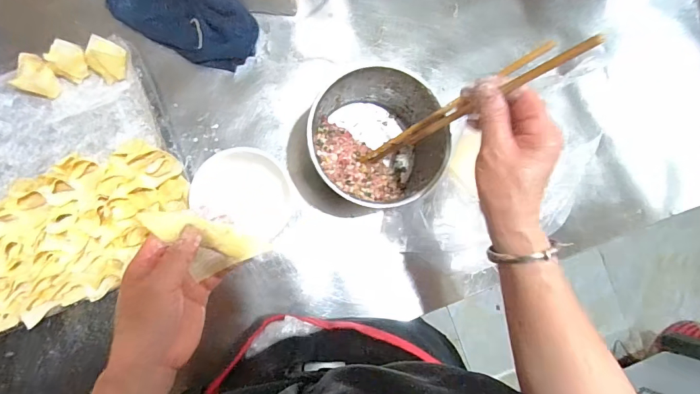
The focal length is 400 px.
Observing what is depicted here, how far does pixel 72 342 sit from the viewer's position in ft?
1.54

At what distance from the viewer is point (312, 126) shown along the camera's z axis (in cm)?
42.4

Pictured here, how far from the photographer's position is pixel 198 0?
470 millimetres

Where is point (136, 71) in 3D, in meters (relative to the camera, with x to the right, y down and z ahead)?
(-0.259, -0.152, 0.485)

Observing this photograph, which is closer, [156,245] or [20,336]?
[156,245]

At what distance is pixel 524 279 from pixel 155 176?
1.344 ft

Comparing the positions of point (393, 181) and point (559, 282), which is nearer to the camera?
point (559, 282)

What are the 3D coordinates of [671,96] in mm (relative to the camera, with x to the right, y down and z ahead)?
(531, -166, 663)

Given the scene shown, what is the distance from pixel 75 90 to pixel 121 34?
0.09 m

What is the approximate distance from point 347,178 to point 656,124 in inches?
22.92

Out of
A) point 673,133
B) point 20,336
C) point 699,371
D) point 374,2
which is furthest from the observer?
point 699,371

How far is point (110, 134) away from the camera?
0.49m

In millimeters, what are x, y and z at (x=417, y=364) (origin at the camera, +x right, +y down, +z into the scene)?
(51, 126, 303)

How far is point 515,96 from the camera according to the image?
0.32 meters

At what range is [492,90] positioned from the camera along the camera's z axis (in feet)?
1.07

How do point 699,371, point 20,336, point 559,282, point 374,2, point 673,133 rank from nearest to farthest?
1. point 559,282
2. point 20,336
3. point 374,2
4. point 673,133
5. point 699,371

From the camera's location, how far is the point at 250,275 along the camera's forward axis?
0.50 m

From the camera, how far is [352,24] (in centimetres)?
54.6

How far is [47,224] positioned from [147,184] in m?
0.11

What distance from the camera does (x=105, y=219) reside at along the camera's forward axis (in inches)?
17.94

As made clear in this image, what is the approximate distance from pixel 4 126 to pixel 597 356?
653 millimetres

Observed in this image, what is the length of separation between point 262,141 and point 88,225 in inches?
8.67

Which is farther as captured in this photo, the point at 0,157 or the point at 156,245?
the point at 0,157
